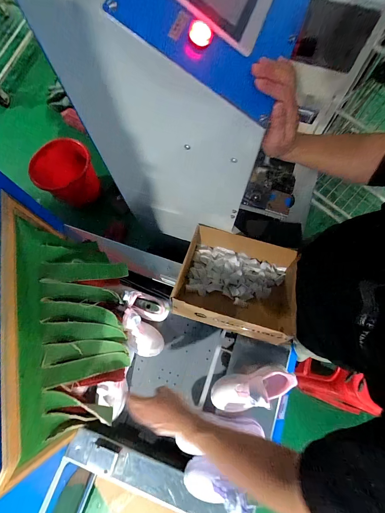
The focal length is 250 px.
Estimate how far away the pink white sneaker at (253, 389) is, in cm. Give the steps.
Edges: (211, 400), (297, 381)
Actual size parallel to the image plane ≈ 22.4 cm
Size in pixels = √((297 - 211)² + (400 - 381)²) = 88 px
Distance from the camera = focal length · actual size / size in pixels = 250 · 22.4 / 88 = 63.6 cm
